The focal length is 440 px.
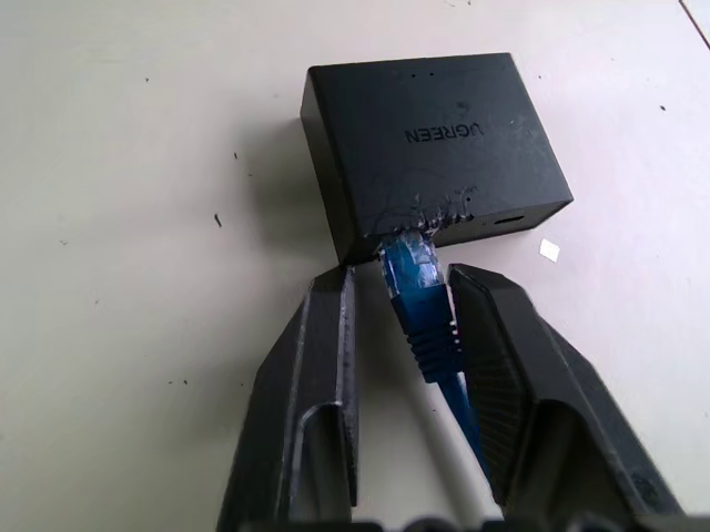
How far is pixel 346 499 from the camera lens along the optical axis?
6.7cm

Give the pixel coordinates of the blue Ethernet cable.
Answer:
(423, 299)

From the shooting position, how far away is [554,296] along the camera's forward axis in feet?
0.37

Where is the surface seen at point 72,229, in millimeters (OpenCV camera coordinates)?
(-63, -8, 98)

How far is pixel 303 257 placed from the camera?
0.10m

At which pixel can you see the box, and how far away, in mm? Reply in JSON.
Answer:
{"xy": [432, 143], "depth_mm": 100}

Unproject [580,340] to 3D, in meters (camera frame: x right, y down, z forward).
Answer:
(0.059, 0.019, 0.112)

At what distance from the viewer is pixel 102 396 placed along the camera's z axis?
89 mm

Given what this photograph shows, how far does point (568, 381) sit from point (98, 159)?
0.359 ft

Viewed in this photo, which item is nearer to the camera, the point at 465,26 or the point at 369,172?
the point at 369,172

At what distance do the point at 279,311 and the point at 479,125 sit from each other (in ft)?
0.21

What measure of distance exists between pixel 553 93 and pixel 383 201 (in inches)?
3.29

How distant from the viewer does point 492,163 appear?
10.2 centimetres

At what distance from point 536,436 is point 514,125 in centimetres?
7.6

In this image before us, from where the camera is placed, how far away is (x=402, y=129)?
10.0cm

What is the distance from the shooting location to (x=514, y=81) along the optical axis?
0.368 feet

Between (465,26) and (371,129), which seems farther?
(465,26)

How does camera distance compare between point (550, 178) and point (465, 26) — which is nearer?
point (550, 178)

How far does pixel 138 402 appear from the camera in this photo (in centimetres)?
8.9
